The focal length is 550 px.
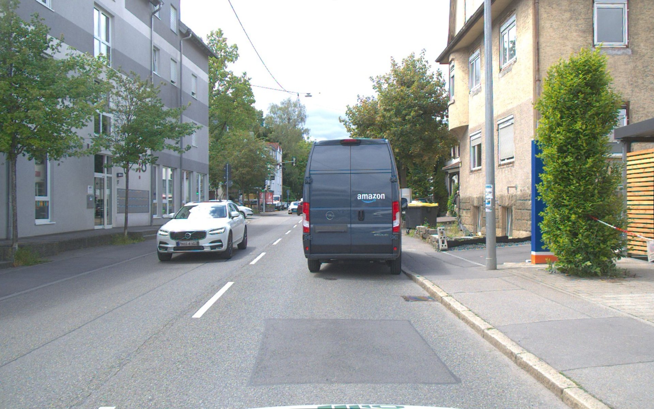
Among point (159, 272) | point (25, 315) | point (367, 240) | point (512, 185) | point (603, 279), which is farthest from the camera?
point (512, 185)

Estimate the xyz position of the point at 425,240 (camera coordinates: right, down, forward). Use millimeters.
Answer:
(3236, 1310, 19082)

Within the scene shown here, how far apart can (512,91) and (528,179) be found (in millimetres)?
3129

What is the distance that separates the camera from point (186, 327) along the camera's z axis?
6.69 metres

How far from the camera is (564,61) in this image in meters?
9.74

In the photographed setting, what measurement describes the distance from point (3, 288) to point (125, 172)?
14.8 metres

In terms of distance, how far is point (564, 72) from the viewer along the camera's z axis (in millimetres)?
9683

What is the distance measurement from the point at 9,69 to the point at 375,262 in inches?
398

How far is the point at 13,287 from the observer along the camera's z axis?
10432 mm

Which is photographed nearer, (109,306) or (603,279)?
(109,306)

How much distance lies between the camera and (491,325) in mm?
6434

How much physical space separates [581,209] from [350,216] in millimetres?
4206

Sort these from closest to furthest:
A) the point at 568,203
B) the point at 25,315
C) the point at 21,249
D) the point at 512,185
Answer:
the point at 25,315 → the point at 568,203 → the point at 21,249 → the point at 512,185

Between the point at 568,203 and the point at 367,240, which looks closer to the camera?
the point at 568,203

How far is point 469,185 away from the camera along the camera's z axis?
23906 mm

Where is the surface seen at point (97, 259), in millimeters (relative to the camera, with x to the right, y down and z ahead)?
(-6435, 1532, 15103)

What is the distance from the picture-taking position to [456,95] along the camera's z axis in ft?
80.0

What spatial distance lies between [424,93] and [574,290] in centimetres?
2179

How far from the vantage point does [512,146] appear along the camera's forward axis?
18.8 m

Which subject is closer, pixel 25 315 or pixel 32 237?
pixel 25 315

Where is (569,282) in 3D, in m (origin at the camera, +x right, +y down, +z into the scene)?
(3.83, 1.26, 8.92)

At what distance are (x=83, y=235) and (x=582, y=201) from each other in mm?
16794

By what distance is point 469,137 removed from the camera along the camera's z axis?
23766mm
